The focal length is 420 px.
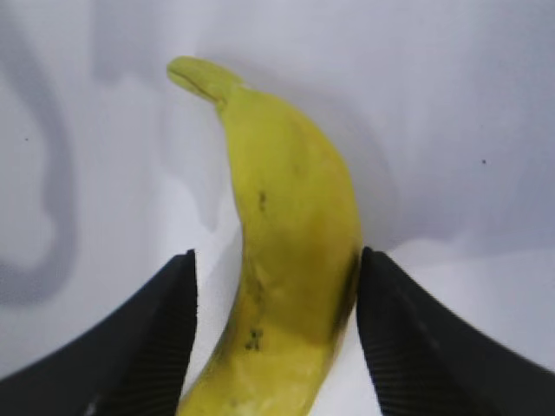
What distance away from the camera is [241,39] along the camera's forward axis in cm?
14.4

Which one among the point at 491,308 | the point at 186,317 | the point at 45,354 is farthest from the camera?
the point at 45,354

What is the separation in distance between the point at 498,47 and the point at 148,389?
12.8 centimetres

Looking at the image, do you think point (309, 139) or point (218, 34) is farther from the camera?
point (218, 34)

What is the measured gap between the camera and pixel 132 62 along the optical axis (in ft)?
0.508

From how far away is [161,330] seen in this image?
8.9 cm

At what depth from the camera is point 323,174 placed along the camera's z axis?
4.27 inches

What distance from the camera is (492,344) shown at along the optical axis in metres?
0.075

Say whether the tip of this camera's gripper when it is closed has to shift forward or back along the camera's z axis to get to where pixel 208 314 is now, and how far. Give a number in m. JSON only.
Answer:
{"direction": "forward", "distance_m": 0.040}

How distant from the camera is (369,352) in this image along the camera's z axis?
110 millimetres

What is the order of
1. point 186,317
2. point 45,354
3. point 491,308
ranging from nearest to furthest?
point 186,317
point 491,308
point 45,354

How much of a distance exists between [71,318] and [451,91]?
0.163m

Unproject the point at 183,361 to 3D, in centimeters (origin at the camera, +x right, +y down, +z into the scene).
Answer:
(-2.4, 4.2, 10.6)

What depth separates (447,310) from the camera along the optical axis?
0.286 ft

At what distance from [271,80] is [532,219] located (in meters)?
0.092

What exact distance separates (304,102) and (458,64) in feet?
0.157

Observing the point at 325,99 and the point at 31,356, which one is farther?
the point at 31,356

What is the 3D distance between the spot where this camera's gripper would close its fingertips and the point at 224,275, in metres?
0.040

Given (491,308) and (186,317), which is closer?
(186,317)

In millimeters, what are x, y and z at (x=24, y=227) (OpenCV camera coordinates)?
(-102, 14, 172)

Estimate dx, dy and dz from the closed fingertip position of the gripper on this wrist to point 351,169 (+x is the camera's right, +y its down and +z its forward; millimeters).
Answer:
(25, -33, 18)

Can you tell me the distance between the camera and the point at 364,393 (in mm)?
144

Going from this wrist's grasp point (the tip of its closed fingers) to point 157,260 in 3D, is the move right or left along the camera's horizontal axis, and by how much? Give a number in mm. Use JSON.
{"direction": "left", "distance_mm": 45}

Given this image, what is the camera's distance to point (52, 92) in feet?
0.538

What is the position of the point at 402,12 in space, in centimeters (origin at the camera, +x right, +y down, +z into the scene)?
(3.8, -5.5, 13.2)

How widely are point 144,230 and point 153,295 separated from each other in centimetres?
7.1

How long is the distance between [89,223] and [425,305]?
129 mm
